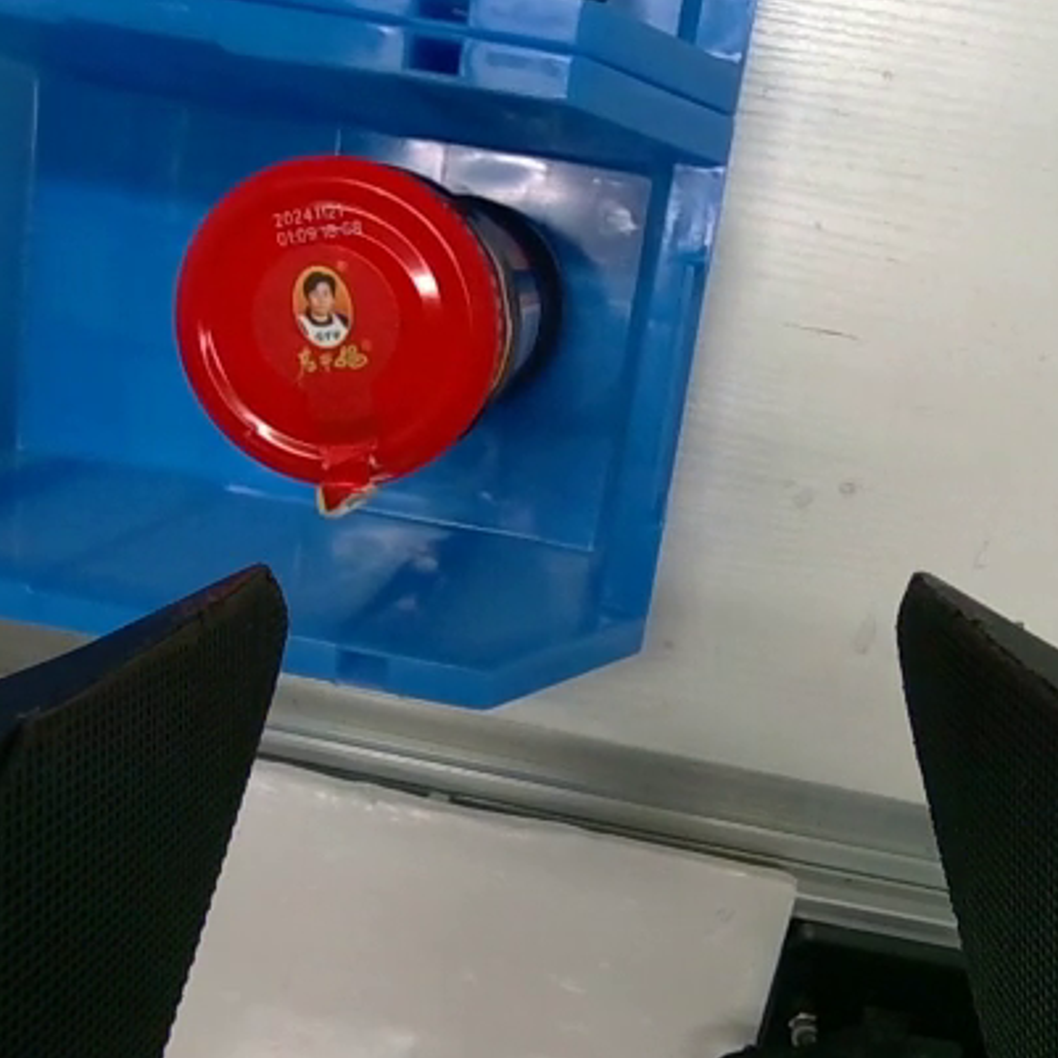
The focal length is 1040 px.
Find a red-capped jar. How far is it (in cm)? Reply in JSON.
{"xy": [362, 307], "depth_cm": 20.3}
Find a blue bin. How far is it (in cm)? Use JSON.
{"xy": [17, 135], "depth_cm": 32.6}
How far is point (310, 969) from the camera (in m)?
0.389
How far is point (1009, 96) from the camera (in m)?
0.317
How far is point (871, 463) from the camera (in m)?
0.343
